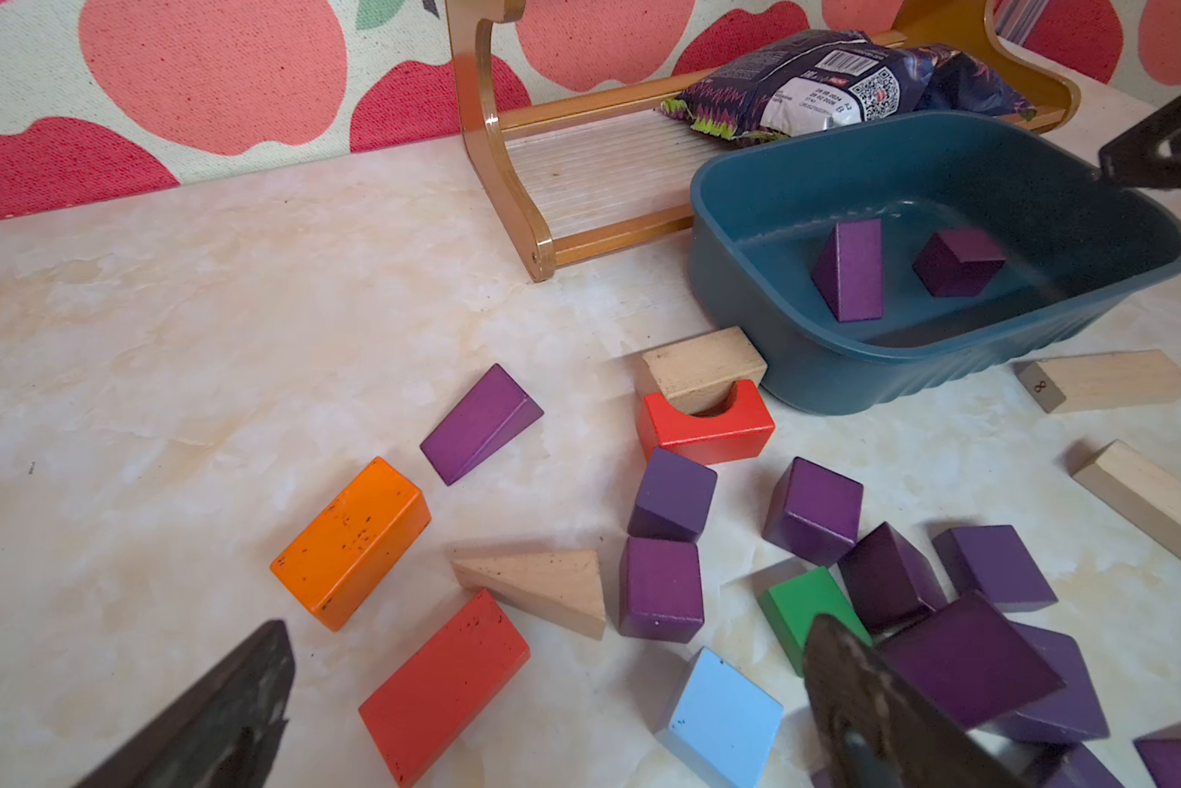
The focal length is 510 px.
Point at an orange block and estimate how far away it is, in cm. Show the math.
Position in the image: (350, 542)
Edges: (323, 511), (387, 573)
Span in pixels = √((387 − 323)² + (573 − 511)²) = 89 px
True span ≈ 3.7 cm
Depth = focal length × true span / span in pixels = 510 × 3.7 / 89 = 21.2 cm
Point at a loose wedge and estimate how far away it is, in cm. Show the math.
Position in the image: (480, 436)
Edges: (434, 469), (520, 387)
Span in pixels = √((520 − 434)² + (469 − 387)²) = 119 px
True span ≈ 5.9 cm
Depth = focal length × true span / span in pixels = 510 × 5.9 / 119 = 25.3 cm
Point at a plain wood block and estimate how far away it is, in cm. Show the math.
Position in the image: (701, 365)
Edges: (636, 391), (762, 359)
Span in pixels = √((762 − 636)² + (391 − 359)²) = 130 px
True span ≈ 6.7 cm
Depth = focal length × true span / span in pixels = 510 × 6.7 / 130 = 26.3 cm
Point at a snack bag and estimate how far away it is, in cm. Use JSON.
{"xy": [804, 87], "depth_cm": 36.2}
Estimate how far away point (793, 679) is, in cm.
20.4
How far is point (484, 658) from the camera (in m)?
0.195
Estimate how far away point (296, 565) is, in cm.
20.3
